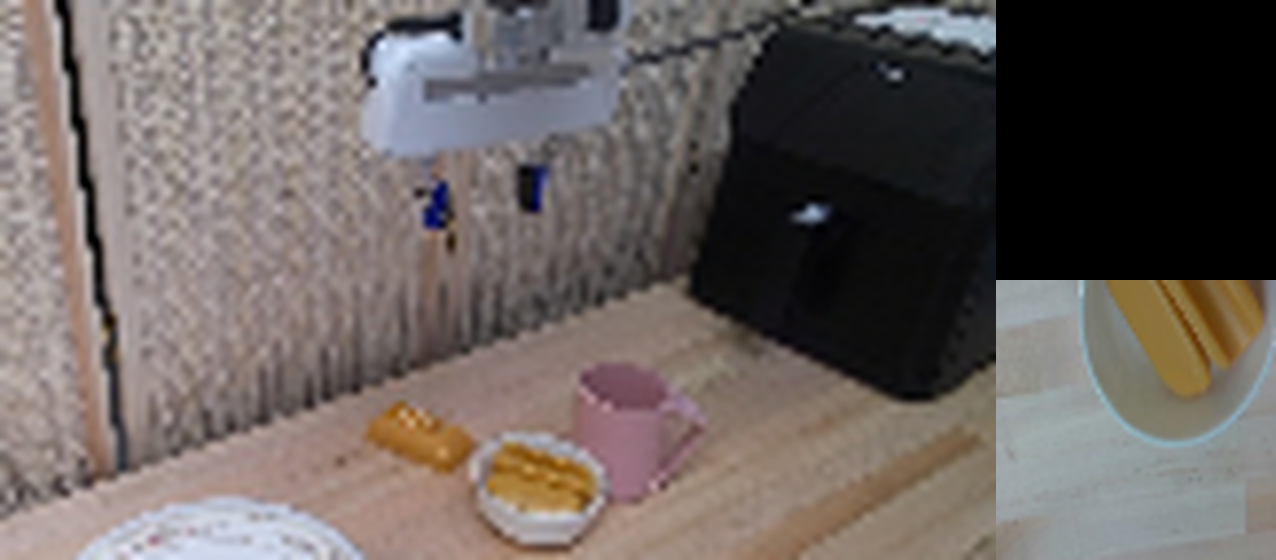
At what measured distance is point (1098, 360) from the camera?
0.298m

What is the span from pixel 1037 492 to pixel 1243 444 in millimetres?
136

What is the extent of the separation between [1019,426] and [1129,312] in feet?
0.308

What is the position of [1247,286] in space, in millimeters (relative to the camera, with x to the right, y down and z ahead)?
(62, -56, 305)

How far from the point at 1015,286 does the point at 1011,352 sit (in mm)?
30

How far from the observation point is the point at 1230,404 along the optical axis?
309 mm

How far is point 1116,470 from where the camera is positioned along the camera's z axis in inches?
13.85

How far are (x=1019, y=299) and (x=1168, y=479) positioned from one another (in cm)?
12.7

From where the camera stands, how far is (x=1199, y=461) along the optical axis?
0.351 meters

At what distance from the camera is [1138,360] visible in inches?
12.66

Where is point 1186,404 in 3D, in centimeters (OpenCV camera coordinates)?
(3.0, -0.7, 31.8)

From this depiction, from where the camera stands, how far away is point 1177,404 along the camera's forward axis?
1.041 ft

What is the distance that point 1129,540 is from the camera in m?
0.368

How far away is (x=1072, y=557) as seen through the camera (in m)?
0.371

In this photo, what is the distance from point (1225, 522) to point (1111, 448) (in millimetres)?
87

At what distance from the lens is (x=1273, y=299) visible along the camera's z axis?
300 mm

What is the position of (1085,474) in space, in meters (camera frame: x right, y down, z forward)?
(-0.033, 0.027, 0.353)

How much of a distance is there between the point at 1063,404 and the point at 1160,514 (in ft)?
0.281
